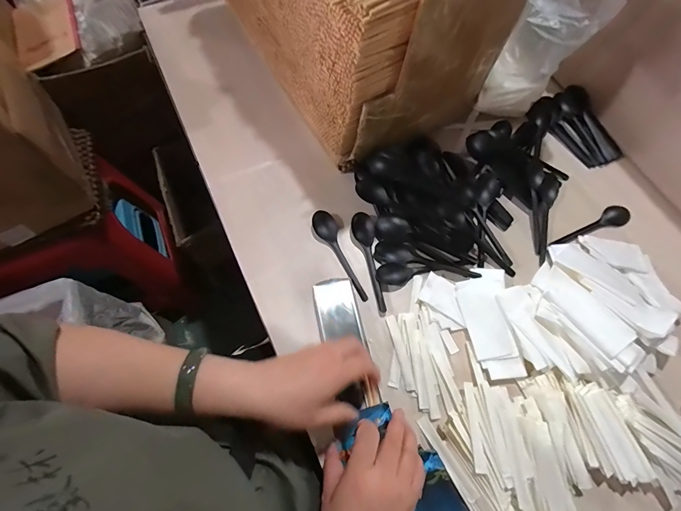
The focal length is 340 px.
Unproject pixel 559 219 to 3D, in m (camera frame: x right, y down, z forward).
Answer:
(0.321, -0.053, 0.502)

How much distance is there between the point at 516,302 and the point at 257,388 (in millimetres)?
328

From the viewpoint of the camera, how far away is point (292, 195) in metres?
0.514

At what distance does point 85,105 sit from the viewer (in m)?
0.732

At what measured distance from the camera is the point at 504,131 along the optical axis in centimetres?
55.5

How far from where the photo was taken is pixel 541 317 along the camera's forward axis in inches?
16.84

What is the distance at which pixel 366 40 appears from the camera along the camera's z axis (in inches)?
13.72

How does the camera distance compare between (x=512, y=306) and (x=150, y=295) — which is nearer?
(x=512, y=306)

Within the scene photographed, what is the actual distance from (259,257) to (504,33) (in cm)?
44.4

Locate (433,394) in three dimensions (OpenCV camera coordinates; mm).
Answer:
(111, 166, 409)

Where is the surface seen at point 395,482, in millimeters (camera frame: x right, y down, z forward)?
(52, 215, 324)

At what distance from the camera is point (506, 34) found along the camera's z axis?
17.71 inches

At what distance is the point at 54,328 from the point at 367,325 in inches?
12.72

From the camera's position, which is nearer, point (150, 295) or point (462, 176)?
point (462, 176)

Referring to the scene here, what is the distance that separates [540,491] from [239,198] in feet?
1.717

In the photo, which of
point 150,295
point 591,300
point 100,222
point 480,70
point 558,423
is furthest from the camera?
point 150,295

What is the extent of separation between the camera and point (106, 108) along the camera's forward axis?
0.751 m

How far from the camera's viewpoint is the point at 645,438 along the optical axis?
36.6 cm

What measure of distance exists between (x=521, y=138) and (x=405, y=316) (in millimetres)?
353

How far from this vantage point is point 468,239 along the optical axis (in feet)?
1.588

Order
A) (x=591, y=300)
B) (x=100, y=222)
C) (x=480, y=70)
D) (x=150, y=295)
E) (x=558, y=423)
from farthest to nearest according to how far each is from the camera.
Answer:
(x=150, y=295) > (x=100, y=222) > (x=480, y=70) > (x=591, y=300) > (x=558, y=423)

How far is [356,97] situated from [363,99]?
11 millimetres
